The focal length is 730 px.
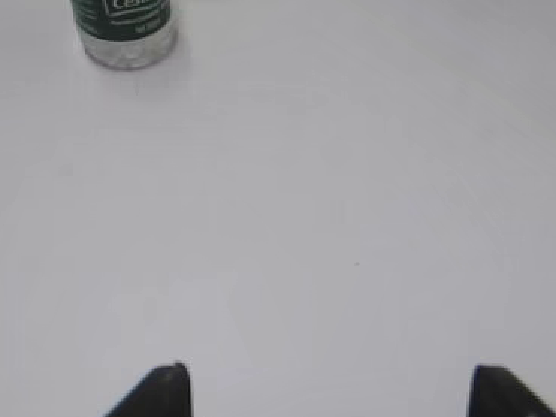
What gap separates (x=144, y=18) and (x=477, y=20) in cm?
22.7

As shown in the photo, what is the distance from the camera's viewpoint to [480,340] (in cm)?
36.8

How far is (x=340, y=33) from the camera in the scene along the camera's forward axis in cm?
49.2

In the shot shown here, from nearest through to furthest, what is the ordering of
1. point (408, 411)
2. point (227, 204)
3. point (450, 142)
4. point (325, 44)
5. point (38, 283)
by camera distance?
point (408, 411)
point (38, 283)
point (227, 204)
point (450, 142)
point (325, 44)

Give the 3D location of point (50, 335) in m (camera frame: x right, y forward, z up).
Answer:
(-0.110, 0.362, -0.061)

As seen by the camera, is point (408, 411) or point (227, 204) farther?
point (227, 204)

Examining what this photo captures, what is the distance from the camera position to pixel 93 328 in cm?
36.4

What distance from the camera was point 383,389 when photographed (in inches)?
13.83

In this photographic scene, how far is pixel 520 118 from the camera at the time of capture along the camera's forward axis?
1.492 ft

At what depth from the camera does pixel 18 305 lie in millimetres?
370

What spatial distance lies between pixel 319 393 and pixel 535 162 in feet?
0.651

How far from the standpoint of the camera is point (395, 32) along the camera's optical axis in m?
0.495

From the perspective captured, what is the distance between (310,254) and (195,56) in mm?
163

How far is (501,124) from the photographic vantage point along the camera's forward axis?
45.2 cm

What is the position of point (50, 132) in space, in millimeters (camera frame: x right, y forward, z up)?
(-131, 433, 44)

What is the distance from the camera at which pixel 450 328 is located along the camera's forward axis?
1.217ft

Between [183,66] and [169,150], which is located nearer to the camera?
[169,150]

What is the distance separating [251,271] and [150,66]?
0.526 feet

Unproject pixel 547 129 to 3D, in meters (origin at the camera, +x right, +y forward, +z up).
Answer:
(0.167, 0.451, 0.049)

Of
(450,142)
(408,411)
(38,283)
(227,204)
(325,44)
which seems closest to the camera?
(408,411)

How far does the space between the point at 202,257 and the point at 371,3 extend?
232mm

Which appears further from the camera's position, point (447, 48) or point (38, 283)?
point (447, 48)

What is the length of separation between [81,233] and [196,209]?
0.061 metres
